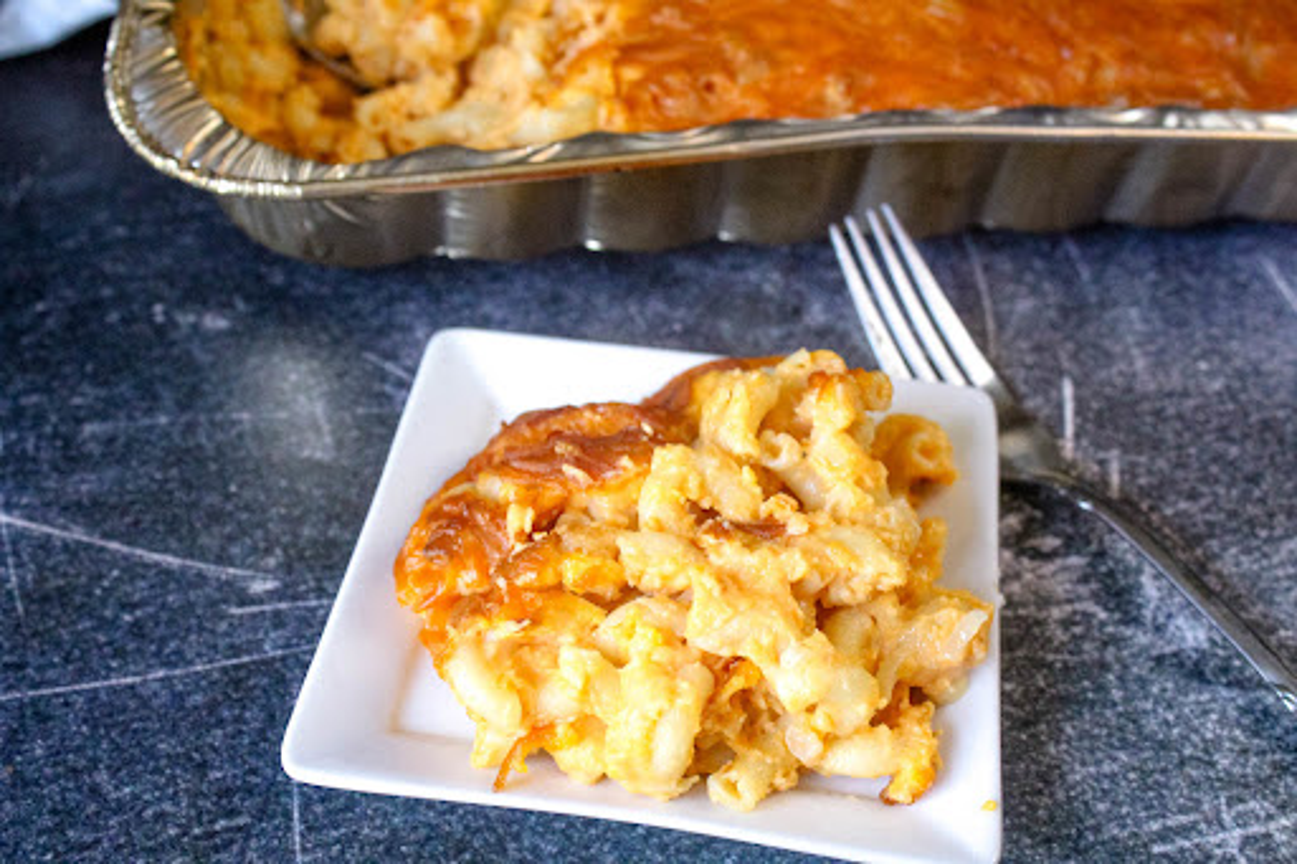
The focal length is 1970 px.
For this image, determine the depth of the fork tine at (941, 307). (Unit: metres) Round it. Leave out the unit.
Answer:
0.45
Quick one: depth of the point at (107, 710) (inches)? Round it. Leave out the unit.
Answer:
15
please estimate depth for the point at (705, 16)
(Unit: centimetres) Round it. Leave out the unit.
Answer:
48
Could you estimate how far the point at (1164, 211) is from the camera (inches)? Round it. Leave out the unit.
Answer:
19
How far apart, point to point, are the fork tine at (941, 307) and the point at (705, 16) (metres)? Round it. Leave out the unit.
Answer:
0.09
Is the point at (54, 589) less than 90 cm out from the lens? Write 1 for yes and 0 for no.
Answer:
1
